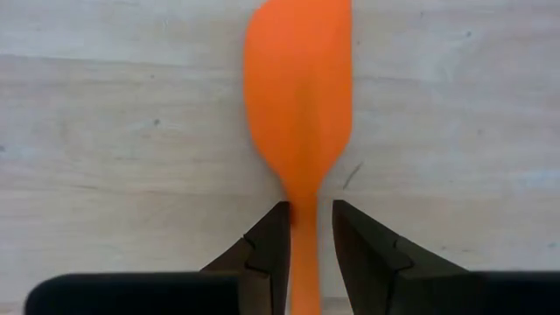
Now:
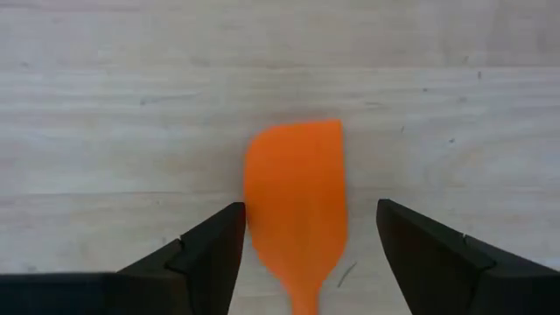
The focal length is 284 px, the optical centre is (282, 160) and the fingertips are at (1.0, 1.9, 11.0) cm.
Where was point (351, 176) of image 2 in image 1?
[358, 64]
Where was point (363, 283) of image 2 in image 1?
[370, 185]
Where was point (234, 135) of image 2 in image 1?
[238, 5]
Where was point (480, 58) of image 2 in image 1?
out of view
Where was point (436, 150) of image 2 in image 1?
[451, 41]
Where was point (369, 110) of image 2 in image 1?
out of view
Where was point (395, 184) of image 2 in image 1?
[405, 76]
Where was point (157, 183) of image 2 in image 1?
[153, 54]
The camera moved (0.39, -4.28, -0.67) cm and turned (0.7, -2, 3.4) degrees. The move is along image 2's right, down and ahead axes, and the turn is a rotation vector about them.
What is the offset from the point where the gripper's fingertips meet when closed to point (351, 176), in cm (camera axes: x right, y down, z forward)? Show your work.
Same point in image 1: (358, 64)
Lens distortion: small
With the camera's turn undone = (358, 64) rotated by (-0.7, 2, -3.4) degrees = (363, 62)
Parallax in y = 62 − 176 = -114 px
Pixels from centre = 62 − 160 = -98 px
Depth = (focal length × move down − pixels from centre × move ahead) ÷ parallax = (284 × (-4.28) − (-98) × (-0.67)) ÷ (-114) = (-1215.52 − 65.66) ÷ (-114) = -1281.18 ÷ (-114) = 11.2 cm
Right of the camera = (x − centre x) × depth ÷ focal length = (351 − 282) × 11.2 ÷ 284 = 2.7 cm
Down from the camera = (y − centre y) × depth ÷ focal length = (176 − 160) × 11.2 ÷ 284 = 0.6 cm
From the fingertips = (right, down, depth) − fingertips = (2.7, 0.6, 11.2) − (1.0, 1.9, 11.0) = (1.7, -1.3, 0.2) cm
Between the fingers? maybe
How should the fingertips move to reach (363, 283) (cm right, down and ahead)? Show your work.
Same point in image 1: (370, 185)
Lens distortion: small
With the camera's turn undone = (370, 185) rotated by (-0.7, 2, -3.4) degrees = (383, 183)
Parallax in y = 183 − 283 = -100 px
Pixels from centre = 183 − 160 = 23 px
Depth = (focal length × move down − pixels from centre × move ahead) ÷ parallax = (284 × (-4.28) − 23 × (-0.67)) ÷ (-100) = (-1215.52 − (-15.41)) ÷ (-100) = -1200.11 ÷ (-100) = 12.0 cm
Right of the camera = (x − centre x) × depth ÷ focal length = (363 − 282) × 12.0 ÷ 284 = 3.4 cm
Down from the camera = (y − centre y) × depth ÷ focal length = (283 − 160) × 12.0 ÷ 284 = 5.2 cm
From the fingertips = (right, down, depth) − fingertips = (3.4, 5.2, 12.0) − (1.0, 1.9, 11.0) = (2.4, 3.3, 1.0) cm
Between the fingers? no
